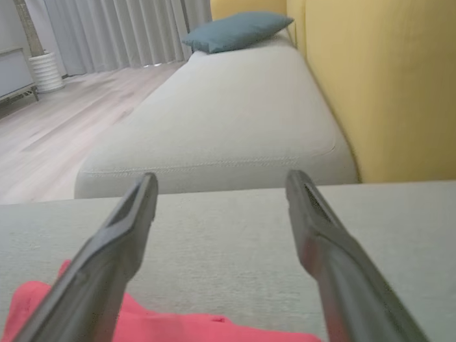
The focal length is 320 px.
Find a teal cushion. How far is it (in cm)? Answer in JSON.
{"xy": [230, 34], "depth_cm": 158.8}
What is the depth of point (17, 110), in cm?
272.5
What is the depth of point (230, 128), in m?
0.648
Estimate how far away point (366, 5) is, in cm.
49.5
